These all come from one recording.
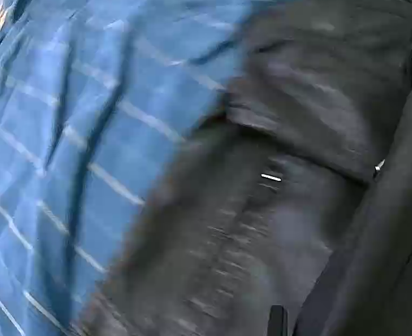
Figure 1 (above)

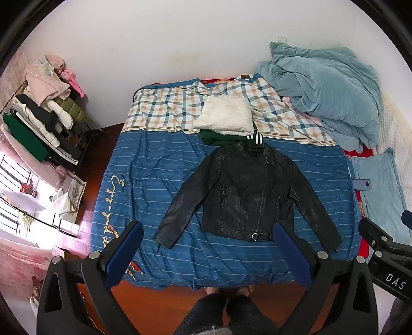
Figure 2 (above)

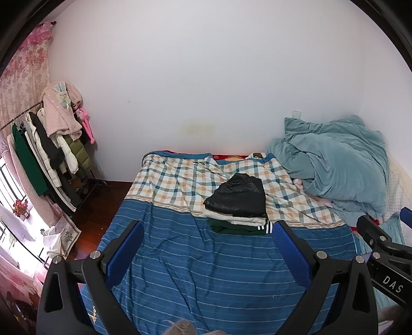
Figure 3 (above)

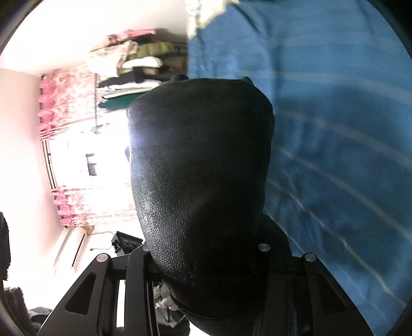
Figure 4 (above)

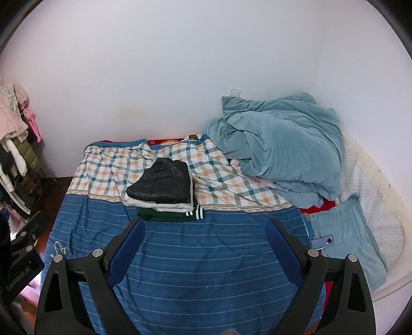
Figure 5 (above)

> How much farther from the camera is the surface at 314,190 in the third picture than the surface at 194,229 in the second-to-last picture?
71.0cm
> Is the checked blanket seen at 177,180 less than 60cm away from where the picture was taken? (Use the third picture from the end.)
no
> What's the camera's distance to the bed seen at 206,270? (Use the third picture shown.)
58.8cm
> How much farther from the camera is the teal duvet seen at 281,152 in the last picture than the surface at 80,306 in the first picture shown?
47.4cm
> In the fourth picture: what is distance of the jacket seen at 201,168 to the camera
6.9cm
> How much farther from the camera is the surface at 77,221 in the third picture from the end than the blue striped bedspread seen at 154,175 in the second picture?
47.3cm
